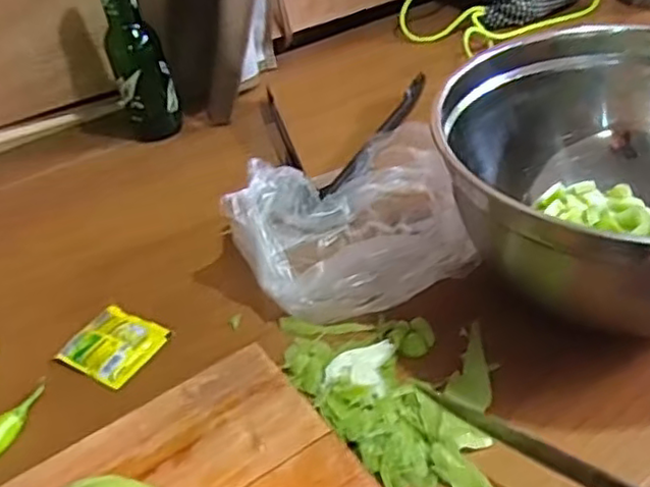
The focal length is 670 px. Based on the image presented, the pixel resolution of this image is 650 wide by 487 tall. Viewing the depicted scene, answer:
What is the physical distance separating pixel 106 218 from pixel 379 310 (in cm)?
36.4

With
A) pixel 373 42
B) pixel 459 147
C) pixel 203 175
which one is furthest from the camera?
pixel 373 42

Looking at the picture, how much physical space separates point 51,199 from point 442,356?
525 mm

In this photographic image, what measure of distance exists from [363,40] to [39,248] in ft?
1.89

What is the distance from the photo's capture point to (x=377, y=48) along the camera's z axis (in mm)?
1032

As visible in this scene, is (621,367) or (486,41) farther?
(486,41)

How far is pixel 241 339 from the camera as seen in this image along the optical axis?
57.7cm

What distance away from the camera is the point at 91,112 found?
0.92m

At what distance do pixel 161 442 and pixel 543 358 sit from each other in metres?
0.30

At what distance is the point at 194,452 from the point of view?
46.8 centimetres

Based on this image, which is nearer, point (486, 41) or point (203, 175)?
point (203, 175)

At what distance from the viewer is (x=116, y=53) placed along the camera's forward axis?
0.81 m

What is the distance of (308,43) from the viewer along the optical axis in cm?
105.5

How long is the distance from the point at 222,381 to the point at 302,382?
0.06m

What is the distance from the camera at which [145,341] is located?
58.7 cm

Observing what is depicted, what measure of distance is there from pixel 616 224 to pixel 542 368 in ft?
0.52

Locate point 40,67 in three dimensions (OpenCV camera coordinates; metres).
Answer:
(-0.352, -0.218, 0.863)

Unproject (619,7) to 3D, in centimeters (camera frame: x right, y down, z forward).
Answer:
(49.6, -39.7, 109.2)

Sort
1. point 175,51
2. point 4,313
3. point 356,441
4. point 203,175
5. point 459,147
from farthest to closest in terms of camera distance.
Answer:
point 175,51 > point 203,175 > point 4,313 > point 459,147 > point 356,441

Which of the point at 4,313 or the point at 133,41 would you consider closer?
the point at 4,313

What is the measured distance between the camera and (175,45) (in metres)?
0.90

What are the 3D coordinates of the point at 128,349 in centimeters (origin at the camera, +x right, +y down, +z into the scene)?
(-16.5, 9.0, 57.8)

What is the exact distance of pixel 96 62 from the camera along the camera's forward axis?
0.89m
